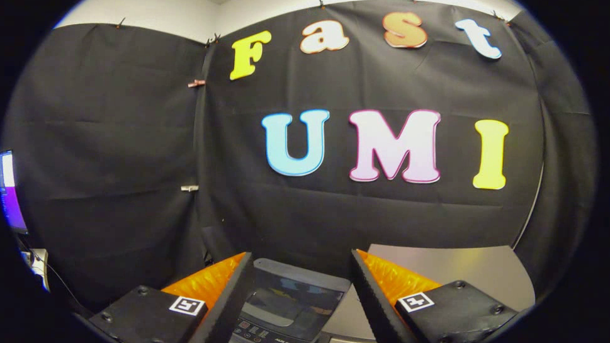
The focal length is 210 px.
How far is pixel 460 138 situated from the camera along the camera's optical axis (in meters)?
0.616

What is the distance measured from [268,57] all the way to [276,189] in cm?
80.1

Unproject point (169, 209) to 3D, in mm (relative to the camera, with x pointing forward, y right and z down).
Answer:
(997, -791, 254)

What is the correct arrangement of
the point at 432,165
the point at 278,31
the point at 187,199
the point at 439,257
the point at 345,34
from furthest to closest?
the point at 187,199
the point at 278,31
the point at 345,34
the point at 432,165
the point at 439,257

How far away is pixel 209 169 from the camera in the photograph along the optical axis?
115.4 centimetres

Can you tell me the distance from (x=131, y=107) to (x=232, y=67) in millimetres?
651

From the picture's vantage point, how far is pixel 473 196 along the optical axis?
0.603 metres

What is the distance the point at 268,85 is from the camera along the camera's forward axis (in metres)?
0.949

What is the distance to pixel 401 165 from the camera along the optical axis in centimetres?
73.0

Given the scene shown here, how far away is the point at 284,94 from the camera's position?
0.916 metres

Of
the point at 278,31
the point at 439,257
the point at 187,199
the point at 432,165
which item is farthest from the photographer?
the point at 187,199

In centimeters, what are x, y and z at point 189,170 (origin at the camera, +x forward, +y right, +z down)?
(109.8, -68.7, -0.3)

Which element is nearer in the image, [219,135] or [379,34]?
[379,34]

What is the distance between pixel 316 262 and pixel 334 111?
806mm

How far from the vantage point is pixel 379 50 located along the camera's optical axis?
2.327 ft

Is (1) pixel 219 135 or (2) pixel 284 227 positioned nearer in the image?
(2) pixel 284 227

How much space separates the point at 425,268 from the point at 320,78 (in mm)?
887

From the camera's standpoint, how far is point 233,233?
112.9 cm

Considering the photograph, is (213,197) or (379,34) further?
(213,197)

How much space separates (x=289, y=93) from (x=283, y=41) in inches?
15.11

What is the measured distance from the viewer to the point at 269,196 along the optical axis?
99.6 centimetres

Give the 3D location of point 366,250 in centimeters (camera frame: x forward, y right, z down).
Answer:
(81.1, 26.7, 39.6)

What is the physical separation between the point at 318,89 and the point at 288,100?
0.157 meters
